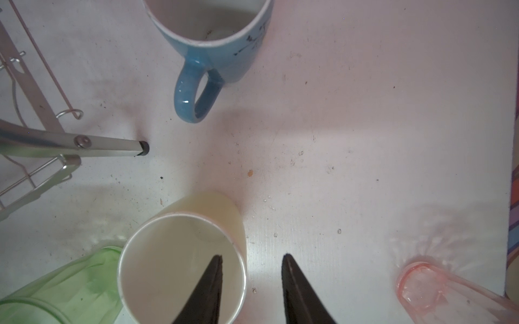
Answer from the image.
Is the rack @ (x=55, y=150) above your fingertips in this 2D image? Yes.
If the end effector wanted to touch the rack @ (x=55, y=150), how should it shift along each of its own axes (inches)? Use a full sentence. In the tool frame, the rack is offset from the fingertips by 4.7 inches left, 1.7 inches up and 1.7 inches forward.
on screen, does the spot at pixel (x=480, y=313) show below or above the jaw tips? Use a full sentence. The spot at pixel (x=480, y=313) appears below the jaw tips in the photo.
